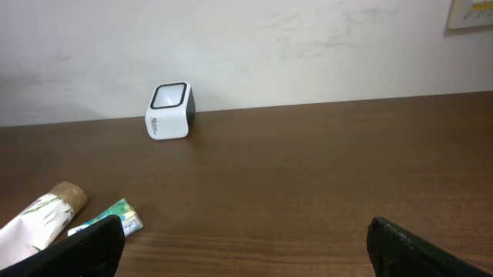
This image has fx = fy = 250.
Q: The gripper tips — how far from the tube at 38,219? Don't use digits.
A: thirty-four centimetres
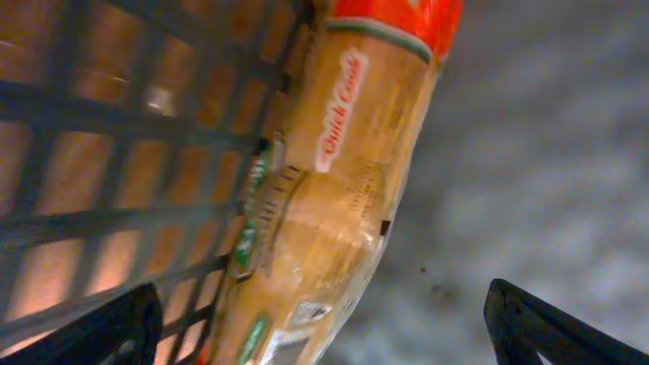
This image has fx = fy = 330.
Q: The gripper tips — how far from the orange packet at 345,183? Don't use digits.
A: seven centimetres
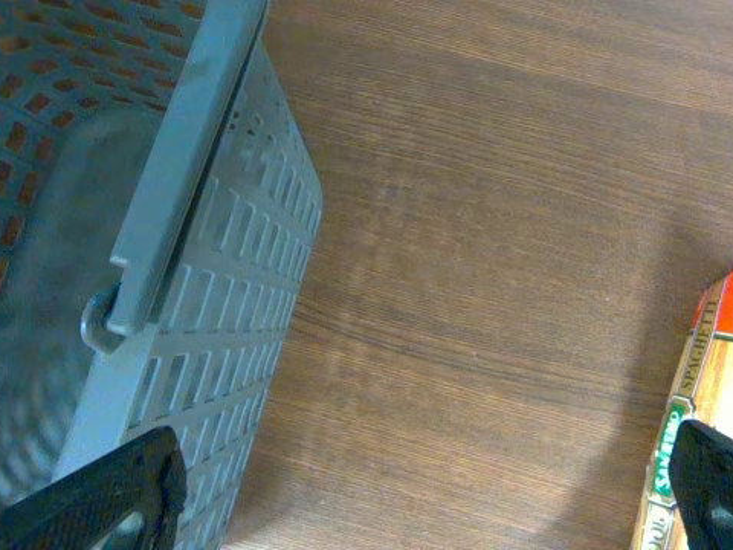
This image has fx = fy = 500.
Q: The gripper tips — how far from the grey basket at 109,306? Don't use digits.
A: eleven centimetres
